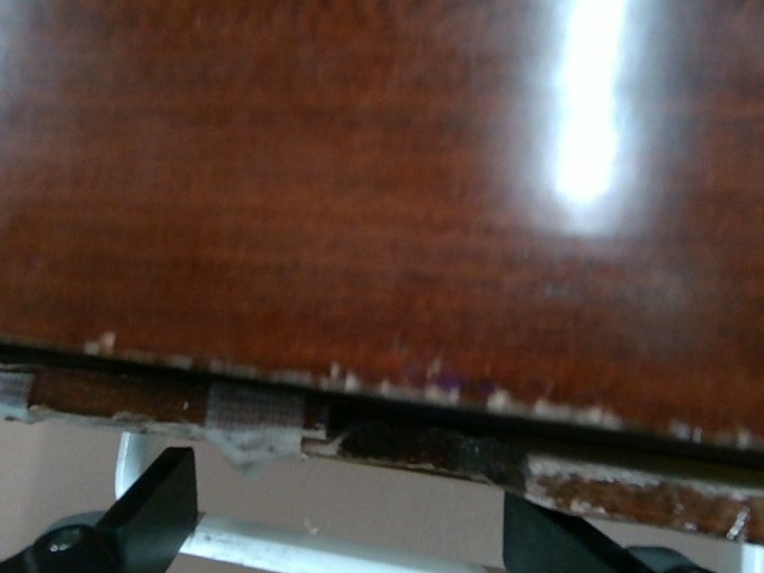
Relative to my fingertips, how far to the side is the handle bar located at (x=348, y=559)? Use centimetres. About 1.1 cm left, I think.
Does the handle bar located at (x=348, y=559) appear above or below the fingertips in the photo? The handle bar located at (x=348, y=559) appears below the fingertips in the photo.
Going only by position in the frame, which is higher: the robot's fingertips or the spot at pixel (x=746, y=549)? In the frame, the robot's fingertips appear higher than the spot at pixel (x=746, y=549).
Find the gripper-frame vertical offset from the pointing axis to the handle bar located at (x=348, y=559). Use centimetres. The gripper should go 7.4 cm down.
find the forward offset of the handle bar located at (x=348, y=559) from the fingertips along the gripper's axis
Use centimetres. 7.6 cm from the fingertips.
